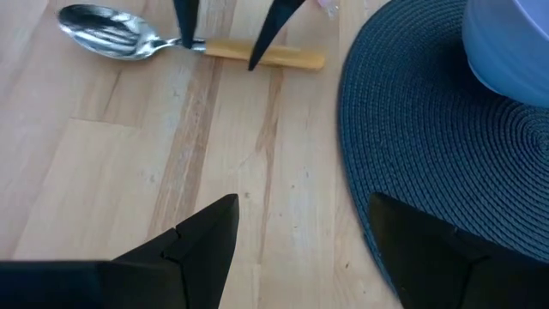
1. Quick one: lateral offset from the jaws to the light blue bowl at pixel (506, 24) in mm?
right by 140 millimetres
2. Relative to the gripper's current aim, how far over and up or down is the spoon at pixel (113, 33) in mm?
left by 124 millimetres, up by 68 millimetres
3. remaining TCP advance to the spoon at pixel (113, 33) in mm?
approximately 112 millimetres
4. How far up or down in the gripper frame must the TCP shift to be aligned with the light blue bowl at pixel (506, 24) in mm?
up by 73 millimetres
5. Left or right: which way must the jaws travel to line up with the round dark placemat at pixel (444, 144)?
right
6. What's the approach-axis offset to the light blue bowl at pixel (506, 24) from the fingertips in mm?
approximately 104 millimetres
7. Measured only along the gripper's pointing direction, how far away from the fingertips is the round dark placemat at pixel (444, 144) in mm?
approximately 114 millimetres
